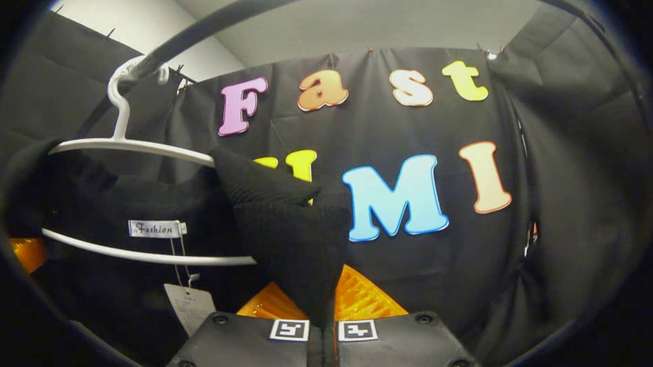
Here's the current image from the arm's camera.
Prompt: between point (x=462, y=94) and point (x=361, y=44) which is further from camera
Reply in plain English.
Response: Point (x=361, y=44) is further.

Prompt: Roughly how far is point (x=509, y=135) from point (x=361, y=44) in the actual scene (m)? A rough figure will do. Reply in plain English.
Response: I get 2.31 m.

Prompt: How far away does point (x=509, y=135) sit from the point where this was shot (m)? A rough figure will do. Reply in plain English.
Response: It's 0.65 m away.

